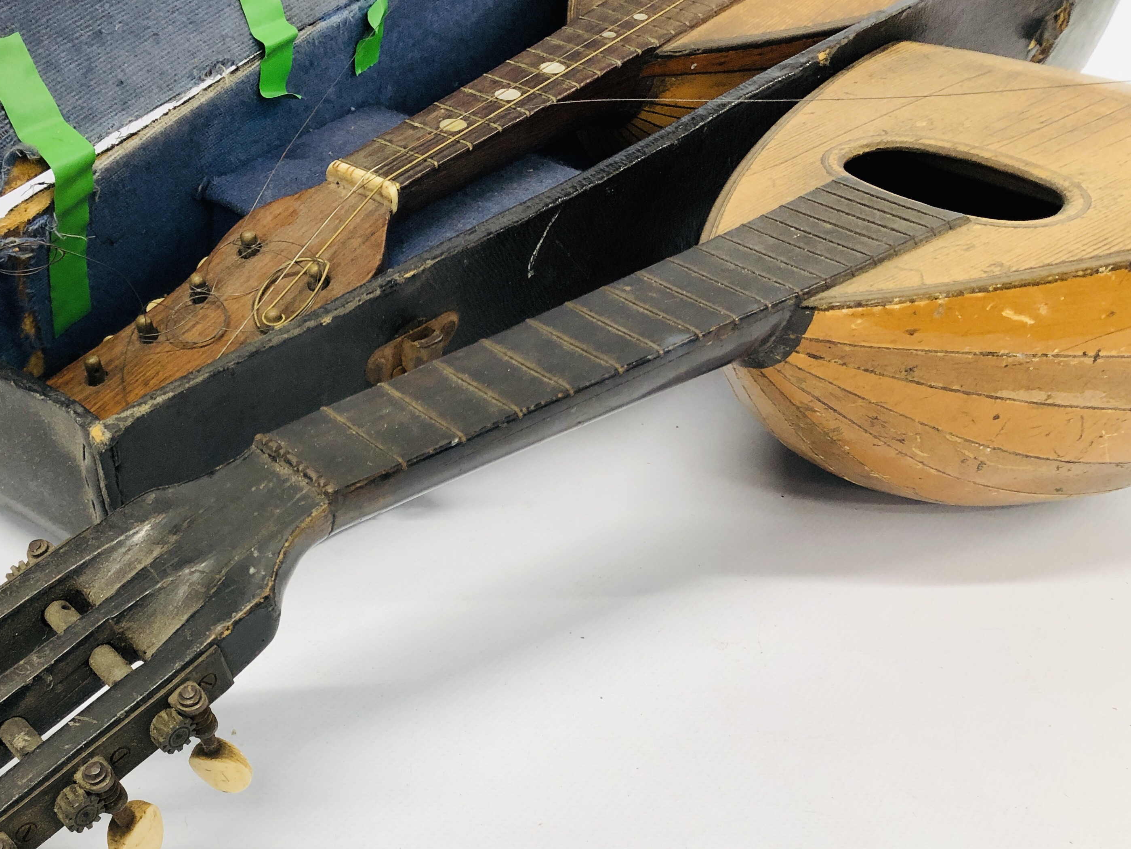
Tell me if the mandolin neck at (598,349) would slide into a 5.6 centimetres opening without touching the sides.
Yes
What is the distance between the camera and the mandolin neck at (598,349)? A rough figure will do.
43 centimetres
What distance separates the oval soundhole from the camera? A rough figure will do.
53 centimetres
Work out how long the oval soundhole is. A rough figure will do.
6 centimetres
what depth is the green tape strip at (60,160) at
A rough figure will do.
54 centimetres
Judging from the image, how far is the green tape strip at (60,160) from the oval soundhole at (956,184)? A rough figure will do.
26 centimetres
